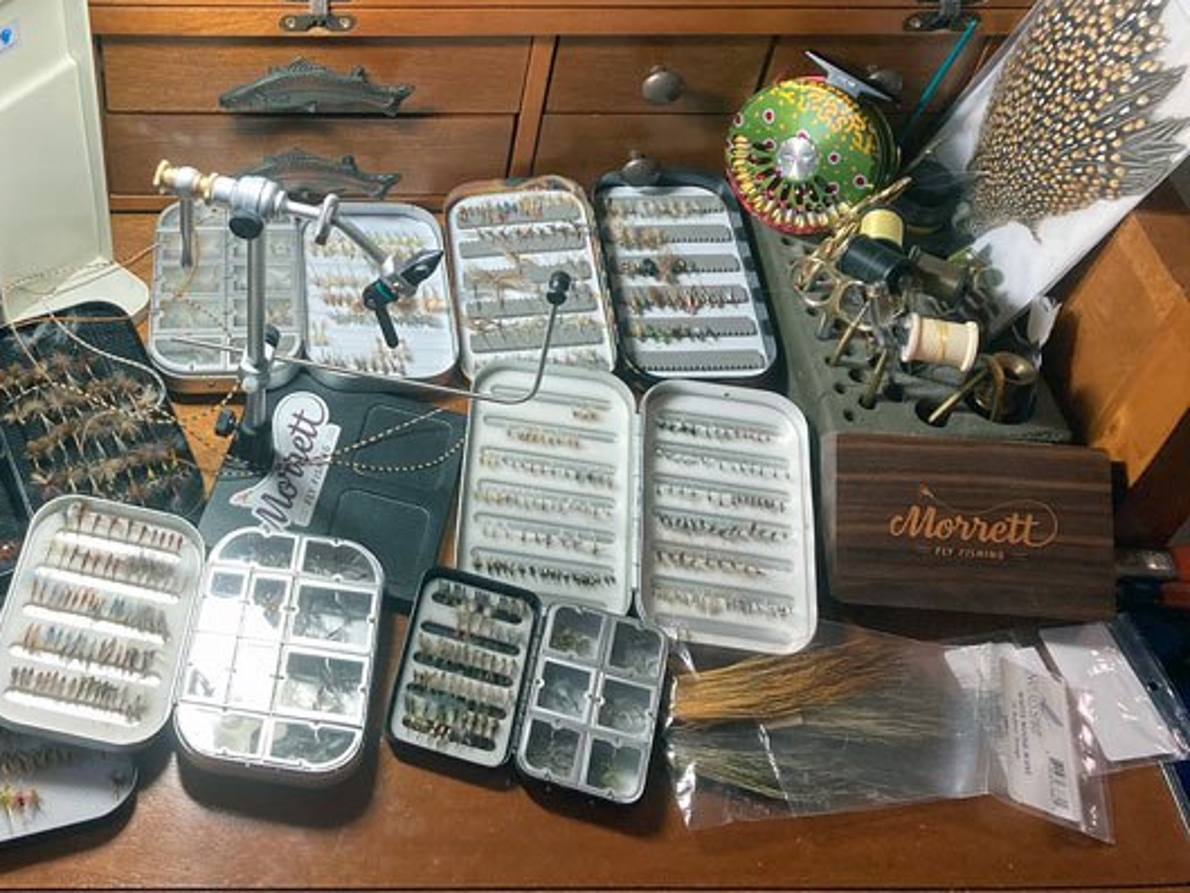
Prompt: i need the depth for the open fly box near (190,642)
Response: 1.19 m or so.

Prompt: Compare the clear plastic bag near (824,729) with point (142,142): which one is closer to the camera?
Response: The clear plastic bag near (824,729), I think.

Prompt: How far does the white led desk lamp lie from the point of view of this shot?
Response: Approximately 1.23 m.

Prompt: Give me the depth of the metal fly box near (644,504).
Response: About 1.26 m.

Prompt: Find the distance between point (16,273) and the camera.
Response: It's roughly 1.31 m from the lens.

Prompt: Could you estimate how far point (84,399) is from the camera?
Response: Its depth is about 1.29 m.

